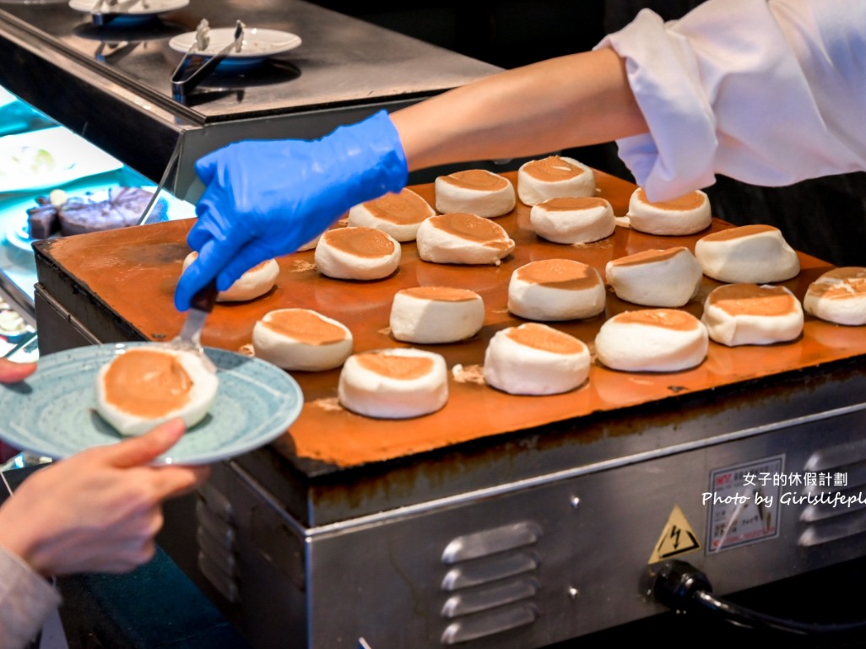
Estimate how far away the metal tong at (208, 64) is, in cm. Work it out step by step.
Endpoints: (171, 94), (242, 22)
Real size ≈ 21.4 cm
Size in pixels = √((242 − 171)² + (94 − 22)²) = 101 px
Focal length ≈ 1160 px
Distance = focal length × real size / size in pixels = 1160 × 21.4 / 101 = 245.8 cm
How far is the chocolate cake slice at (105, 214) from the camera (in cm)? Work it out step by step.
Endpoints: (57, 216), (165, 200)
Real size ≈ 26.1 cm
Size in pixels = √((165 − 57)² + (216 − 200)²) = 109 px
Distance = focal length × real size / size in pixels = 1160 × 26.1 / 109 = 277.8 cm
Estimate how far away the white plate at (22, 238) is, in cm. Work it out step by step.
Endpoints: (15, 223), (32, 252)
Real size ≈ 8.5 cm
Size in pixels = √((32 − 15)² + (252 − 223)²) = 34 px
Distance = focal length × real size / size in pixels = 1160 × 8.5 / 34 = 290.0 cm
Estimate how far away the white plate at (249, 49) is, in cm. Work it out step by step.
Endpoints: (168, 44), (302, 44)
Real size ≈ 31.8 cm
Size in pixels = 302 − 168 = 134 px
Distance = focal length × real size / size in pixels = 1160 × 31.8 / 134 = 275.3 cm
